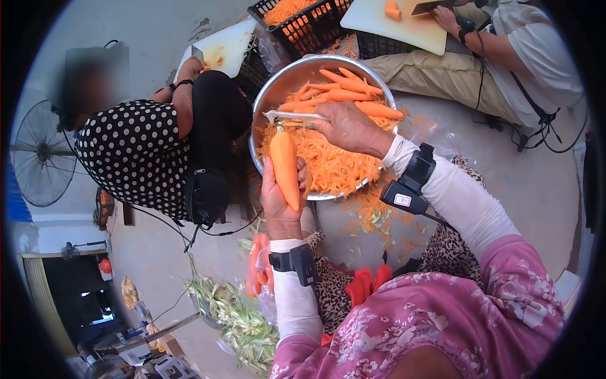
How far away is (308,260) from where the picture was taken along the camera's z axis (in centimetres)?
28.7

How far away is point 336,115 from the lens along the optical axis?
0.266 meters

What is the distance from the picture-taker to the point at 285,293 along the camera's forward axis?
1.009 ft

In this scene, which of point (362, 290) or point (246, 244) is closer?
point (362, 290)

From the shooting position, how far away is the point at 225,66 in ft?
2.188

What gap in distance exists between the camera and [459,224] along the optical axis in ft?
0.686

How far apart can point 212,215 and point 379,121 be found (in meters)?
0.638

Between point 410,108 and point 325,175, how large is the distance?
46.3 cm

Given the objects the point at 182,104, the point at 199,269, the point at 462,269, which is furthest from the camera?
the point at 199,269

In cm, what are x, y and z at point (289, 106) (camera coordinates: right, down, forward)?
(-6.1, -32.0, 74.5)

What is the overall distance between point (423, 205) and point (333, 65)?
64.7cm

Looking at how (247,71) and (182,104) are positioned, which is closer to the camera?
(182,104)

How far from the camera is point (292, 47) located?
0.724 m

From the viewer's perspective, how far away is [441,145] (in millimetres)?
566

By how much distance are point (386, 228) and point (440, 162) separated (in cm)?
52.9

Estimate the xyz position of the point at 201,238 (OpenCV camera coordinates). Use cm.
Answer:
(-60.8, 31.7, 100.3)

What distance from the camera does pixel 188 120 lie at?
1.532 ft

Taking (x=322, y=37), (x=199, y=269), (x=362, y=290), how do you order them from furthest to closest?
(x=199, y=269)
(x=322, y=37)
(x=362, y=290)

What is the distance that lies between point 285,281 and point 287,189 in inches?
6.42

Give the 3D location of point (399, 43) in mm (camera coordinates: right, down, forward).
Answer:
(359, -533, 519)

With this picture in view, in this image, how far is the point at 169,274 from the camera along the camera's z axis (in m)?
1.177

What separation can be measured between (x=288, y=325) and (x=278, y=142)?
1.042 feet

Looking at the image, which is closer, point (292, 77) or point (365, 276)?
point (365, 276)
